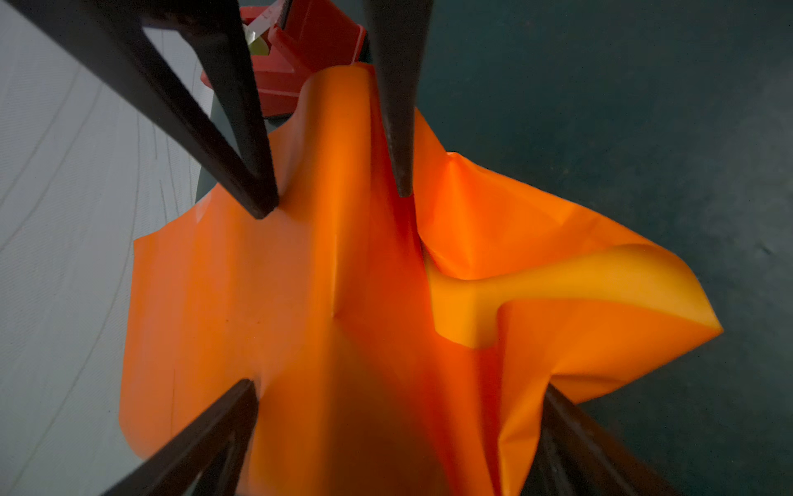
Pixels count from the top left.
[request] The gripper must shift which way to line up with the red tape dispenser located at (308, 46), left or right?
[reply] left
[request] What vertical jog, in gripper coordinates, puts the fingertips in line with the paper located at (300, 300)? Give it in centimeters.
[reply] up by 3.5 cm
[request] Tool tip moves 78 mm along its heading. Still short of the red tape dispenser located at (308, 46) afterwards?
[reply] yes
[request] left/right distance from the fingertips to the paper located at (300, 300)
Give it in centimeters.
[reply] left by 2.8 cm
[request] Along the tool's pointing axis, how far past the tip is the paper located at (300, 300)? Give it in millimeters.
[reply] ~6 mm
